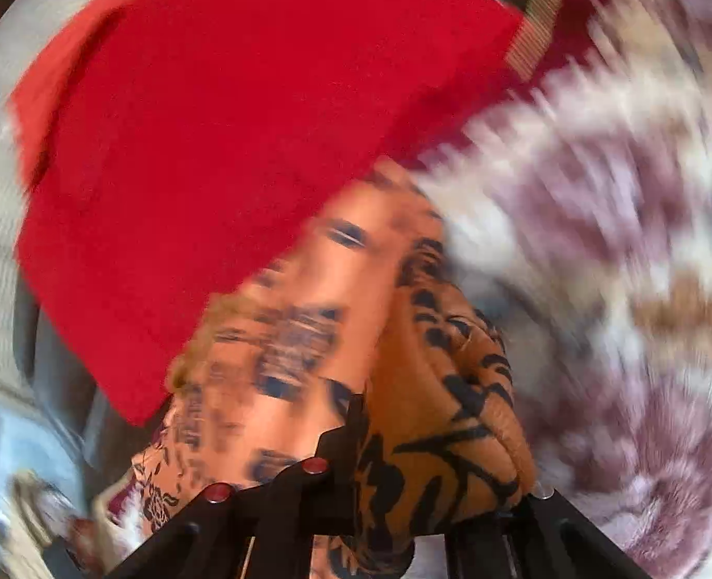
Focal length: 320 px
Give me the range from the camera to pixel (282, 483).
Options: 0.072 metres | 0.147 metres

0.072 metres

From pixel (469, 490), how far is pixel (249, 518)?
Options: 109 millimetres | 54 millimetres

54 millimetres

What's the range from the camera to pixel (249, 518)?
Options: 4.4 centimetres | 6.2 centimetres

6.2 centimetres

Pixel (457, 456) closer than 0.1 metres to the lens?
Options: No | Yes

Yes

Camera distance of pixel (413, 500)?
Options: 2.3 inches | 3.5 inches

2.3 inches

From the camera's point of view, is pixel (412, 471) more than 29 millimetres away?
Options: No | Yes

Yes

